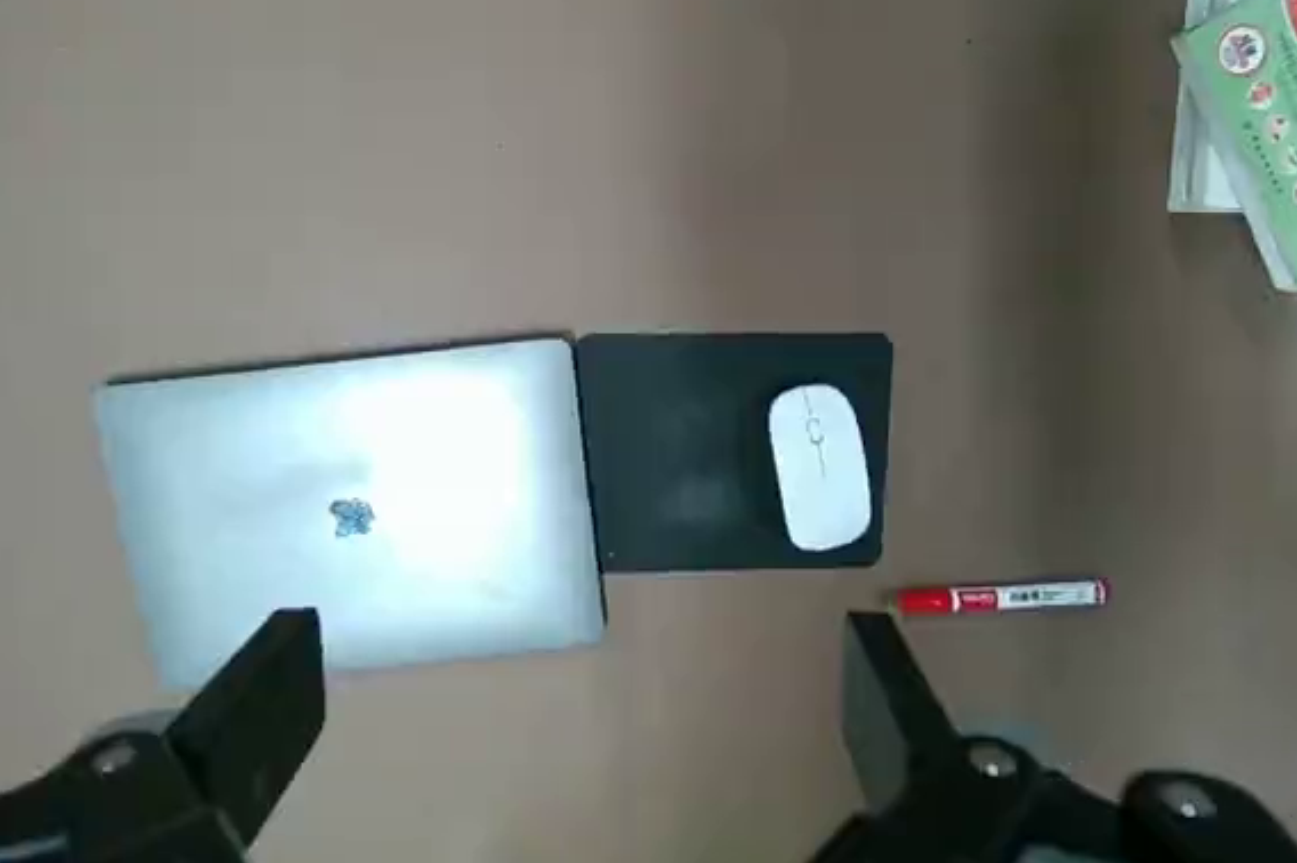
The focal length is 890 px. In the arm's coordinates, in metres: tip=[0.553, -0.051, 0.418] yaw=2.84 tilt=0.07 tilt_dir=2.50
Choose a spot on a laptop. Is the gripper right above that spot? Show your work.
Laptop: pixel (400, 494)
Where the gripper would land: (593, 318)
Error right in the image ≈ -0.126 m
Error up in the image ≈ -0.113 m
Image right, in the arm's axes = (cos(yaw), sin(yaw)) = (cos(2.84), sin(2.84)) = (-0.955, 0.297)
Image up, in the arm's axes = (-sin(yaw), cos(yaw)) = (-0.297, -0.955)
Move = error right * image right + error up * image up = -0.126 * (-0.955, 0.297) + (-0.113) * (-0.297, -0.955) = (0.154, 0.070) m
Goal = tip + move = (0.553, -0.051) + (0.154, 0.070) = (0.707, 0.019) m
Distance to move = sqrt(0.154^2 + 0.070^2) = 0.169 m
Lined up (within 0.02 m)? 0.169 >= 0.02, so no
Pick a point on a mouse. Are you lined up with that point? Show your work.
Mouse: pixel (818, 448)
Where the gripper would land: (593, 318)
Error right in the image ≈ 0.143 m
Error up in the image ≈ -0.082 m
Image right, in the arm's axes = (cos(yaw), sin(yaw)) = (cos(2.84), sin(2.84)) = (-0.955, 0.297)
Image up, in the arm's axes = (-sin(yaw), cos(yaw)) = (-0.297, -0.955)
Move = error right * image right + error up * image up = 0.143 * (-0.955, 0.297) + (-0.082) * (-0.297, -0.955) = (-0.112, 0.121) m
Goal = tip + move = (0.553, -0.051) + (-0.112, 0.121) = (0.441, 0.070) m
Distance to move = sqrt((-0.112)^2 + 0.121^2) = 0.165 m
Lined up (within 0.02 m)? 0.165 >= 0.02, so no
